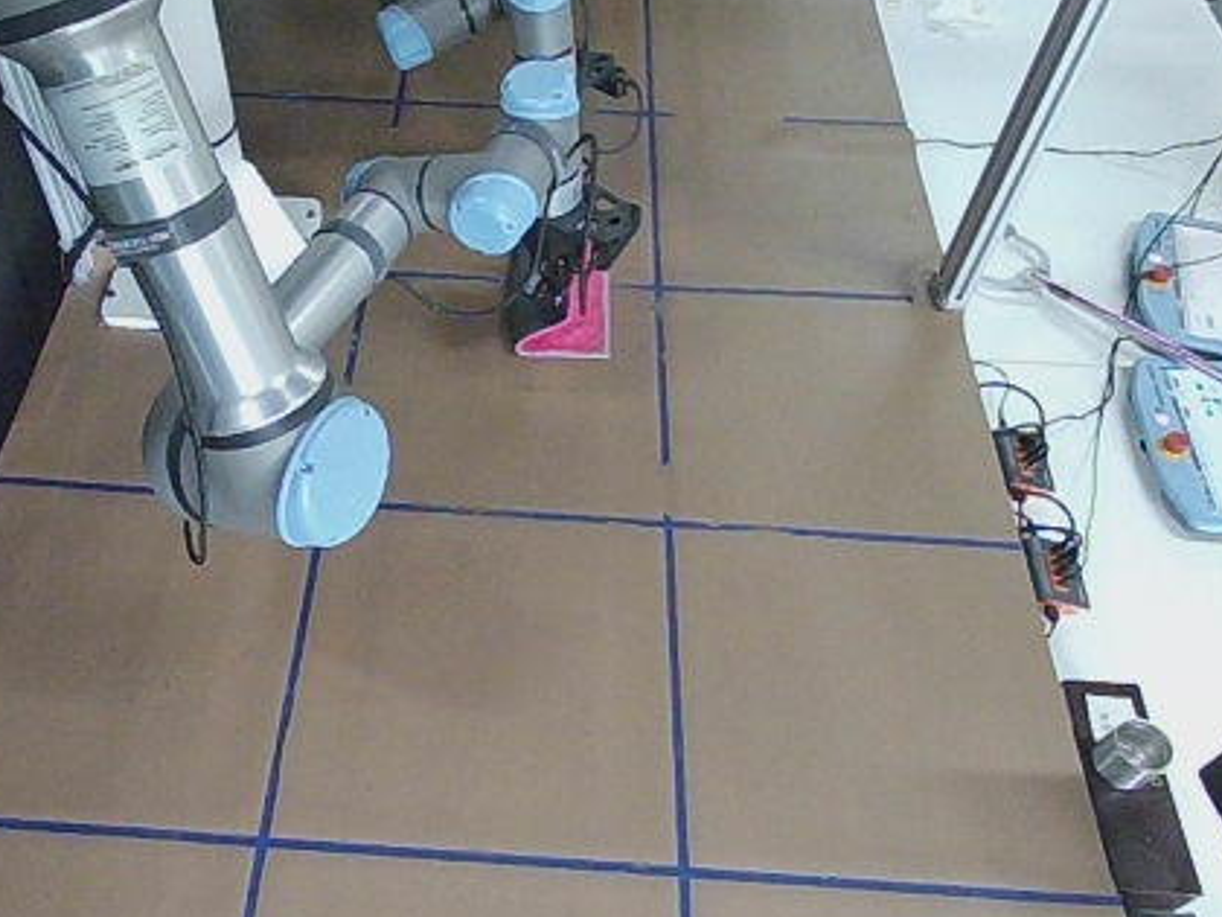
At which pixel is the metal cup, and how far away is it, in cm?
(1130, 755), 107.8 cm
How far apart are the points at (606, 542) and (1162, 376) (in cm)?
86.1
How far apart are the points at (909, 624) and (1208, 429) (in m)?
0.617
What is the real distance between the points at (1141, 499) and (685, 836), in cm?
82.4
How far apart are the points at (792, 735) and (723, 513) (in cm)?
27.9
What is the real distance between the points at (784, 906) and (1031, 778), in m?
0.292
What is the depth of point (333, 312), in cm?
101.4
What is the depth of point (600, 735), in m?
1.086
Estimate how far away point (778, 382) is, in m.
1.361
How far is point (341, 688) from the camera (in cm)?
111.5
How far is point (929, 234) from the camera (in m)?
1.526
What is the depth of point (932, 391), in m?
1.351
